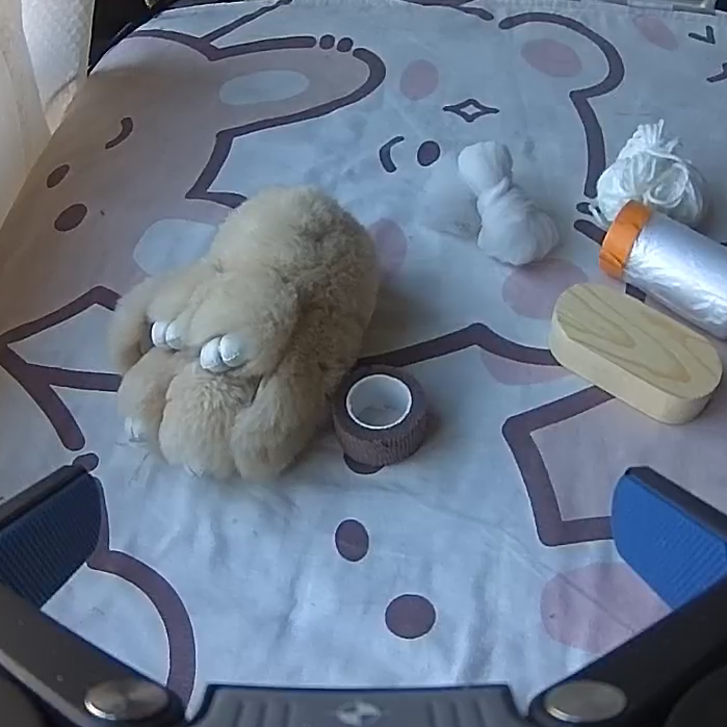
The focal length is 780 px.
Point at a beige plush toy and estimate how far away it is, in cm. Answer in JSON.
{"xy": [255, 326], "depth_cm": 33.0}
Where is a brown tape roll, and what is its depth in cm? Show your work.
Position in the image: (382, 419)
Endpoints: (362, 365), (399, 463)
Size in the image = √((399 - 362)² + (463 - 365)²) = 105 px
Real size ≈ 4.8 cm
Distance from the camera = focal length · real size / size in the image = 780 · 4.8 / 105 = 35.7 cm
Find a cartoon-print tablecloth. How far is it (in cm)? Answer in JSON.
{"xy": [463, 86], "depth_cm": 54.2}
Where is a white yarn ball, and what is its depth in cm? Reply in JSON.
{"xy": [655, 180], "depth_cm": 41.2}
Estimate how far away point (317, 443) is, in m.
0.367
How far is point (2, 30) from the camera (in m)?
0.443
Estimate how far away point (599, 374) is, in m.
0.368
